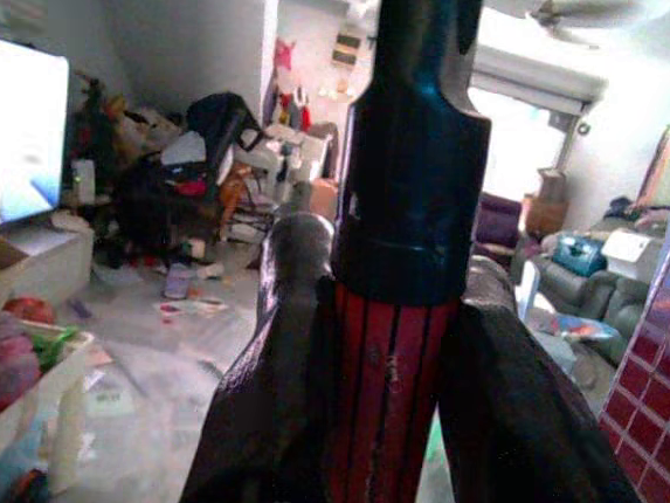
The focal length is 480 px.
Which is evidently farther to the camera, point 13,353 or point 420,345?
point 13,353

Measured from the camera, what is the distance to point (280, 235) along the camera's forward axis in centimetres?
10.7

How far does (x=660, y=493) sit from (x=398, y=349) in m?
0.625

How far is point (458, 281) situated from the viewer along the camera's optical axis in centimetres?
7.5

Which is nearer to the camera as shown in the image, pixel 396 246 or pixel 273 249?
pixel 396 246

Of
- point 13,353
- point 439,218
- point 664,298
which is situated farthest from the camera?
point 13,353

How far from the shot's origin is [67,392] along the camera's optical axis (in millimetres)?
1038

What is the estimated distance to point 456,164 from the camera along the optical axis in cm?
6.7

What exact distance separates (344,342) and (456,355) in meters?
0.018

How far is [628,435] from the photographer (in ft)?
1.929

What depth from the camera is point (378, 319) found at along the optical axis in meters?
0.074

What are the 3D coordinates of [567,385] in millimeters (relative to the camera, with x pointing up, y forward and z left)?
(-19, 65, -33)

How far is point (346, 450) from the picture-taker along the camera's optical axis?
84 millimetres

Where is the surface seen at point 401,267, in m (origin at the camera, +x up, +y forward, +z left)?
(-0.002, 0.070, -0.010)

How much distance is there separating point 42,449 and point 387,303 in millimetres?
1370

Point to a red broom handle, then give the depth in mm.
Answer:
(385, 391), 78 mm

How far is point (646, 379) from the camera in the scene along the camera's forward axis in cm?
58.5

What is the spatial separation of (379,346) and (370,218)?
21mm
